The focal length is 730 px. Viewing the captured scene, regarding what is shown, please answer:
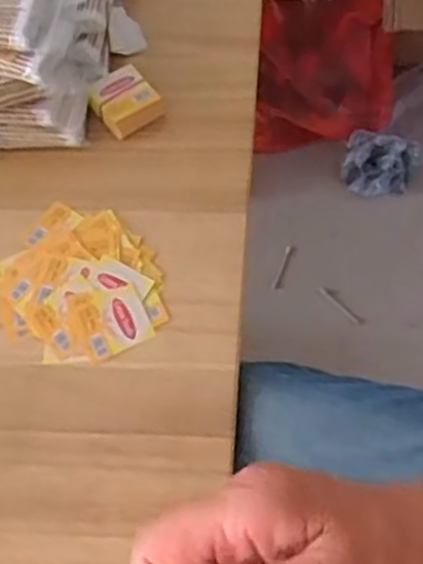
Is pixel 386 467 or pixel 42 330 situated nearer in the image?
pixel 386 467

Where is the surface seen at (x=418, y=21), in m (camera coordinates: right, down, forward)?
(0.293, -0.371, 0.987)

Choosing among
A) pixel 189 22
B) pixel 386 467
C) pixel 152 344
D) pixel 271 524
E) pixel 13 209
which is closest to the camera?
pixel 271 524

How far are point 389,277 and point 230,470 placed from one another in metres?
0.678

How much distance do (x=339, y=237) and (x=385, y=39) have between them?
31.8 centimetres

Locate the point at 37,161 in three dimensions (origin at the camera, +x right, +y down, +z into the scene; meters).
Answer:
(-0.124, -0.087, 0.531)

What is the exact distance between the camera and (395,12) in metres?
0.984

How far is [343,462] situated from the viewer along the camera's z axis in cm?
42.1

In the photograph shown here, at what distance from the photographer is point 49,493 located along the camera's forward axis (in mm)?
432

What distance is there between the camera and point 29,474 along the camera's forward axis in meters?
0.438

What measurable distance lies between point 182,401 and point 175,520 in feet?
0.599

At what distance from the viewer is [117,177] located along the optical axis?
1.700ft

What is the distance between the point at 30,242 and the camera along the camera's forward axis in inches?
20.07

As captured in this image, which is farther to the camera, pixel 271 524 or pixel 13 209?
pixel 13 209

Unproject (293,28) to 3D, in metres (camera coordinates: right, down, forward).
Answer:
(0.121, -0.378, 1.052)

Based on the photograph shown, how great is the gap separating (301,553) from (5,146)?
38.6 centimetres

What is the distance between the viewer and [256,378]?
46.7 cm

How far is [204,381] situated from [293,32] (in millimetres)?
753

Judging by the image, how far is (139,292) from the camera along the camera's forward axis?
1.572 feet

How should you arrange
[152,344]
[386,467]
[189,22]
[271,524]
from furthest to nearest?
[189,22] → [152,344] → [386,467] → [271,524]

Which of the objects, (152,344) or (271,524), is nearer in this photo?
(271,524)

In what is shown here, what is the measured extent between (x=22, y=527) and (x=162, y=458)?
81 millimetres

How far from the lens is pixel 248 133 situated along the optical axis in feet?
1.741
